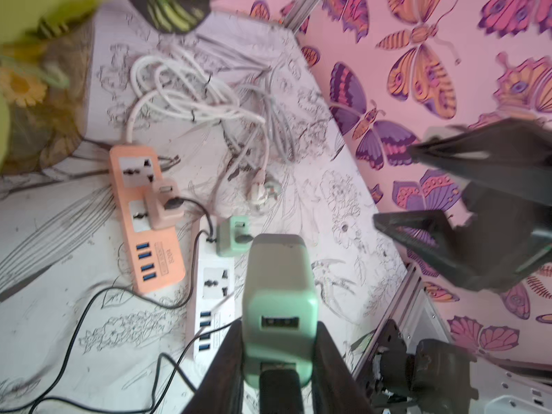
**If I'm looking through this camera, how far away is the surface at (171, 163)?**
Close to 13 in.

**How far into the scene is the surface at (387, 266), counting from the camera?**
Around 23 in.

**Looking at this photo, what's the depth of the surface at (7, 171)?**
I'd say 9 in.

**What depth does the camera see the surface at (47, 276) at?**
About 9 in.

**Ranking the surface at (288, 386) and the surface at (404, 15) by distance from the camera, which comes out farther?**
The surface at (404, 15) is more distant.

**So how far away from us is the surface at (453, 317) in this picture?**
Around 25 in.

